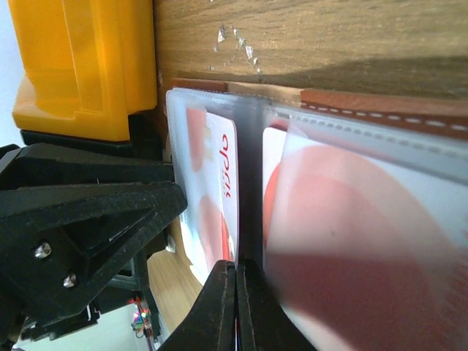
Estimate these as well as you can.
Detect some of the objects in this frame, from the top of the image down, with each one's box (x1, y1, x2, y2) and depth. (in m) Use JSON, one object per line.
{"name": "yellow plastic case", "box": [9, 0, 156, 141], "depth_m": 0.138}
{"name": "clear plastic card holder", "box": [167, 88, 268, 266], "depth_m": 0.092}
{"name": "clear plastic card holder", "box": [263, 106, 468, 351], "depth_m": 0.058}

